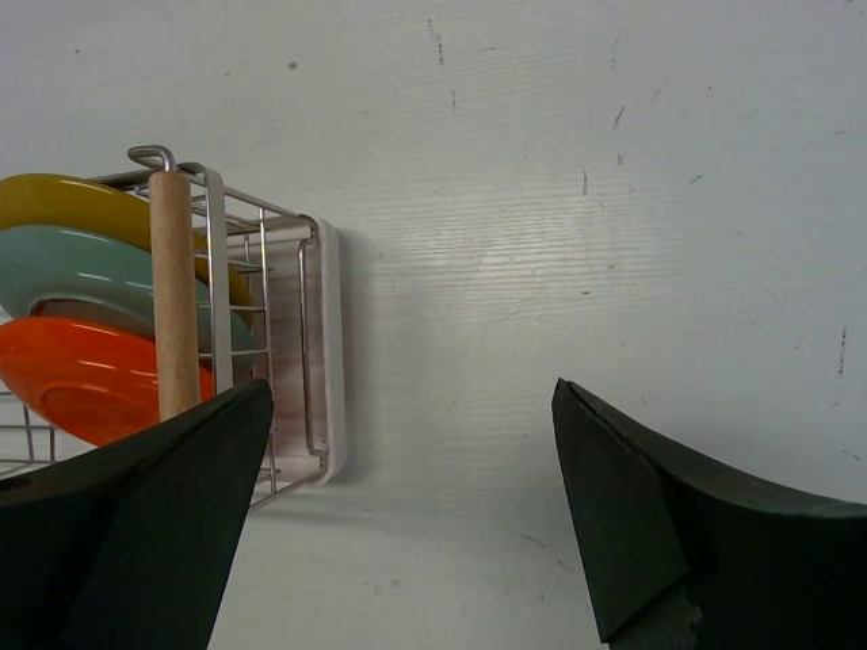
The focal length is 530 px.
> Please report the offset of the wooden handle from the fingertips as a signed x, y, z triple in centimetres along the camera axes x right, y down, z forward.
(-9.2, -2.6, 5.2)
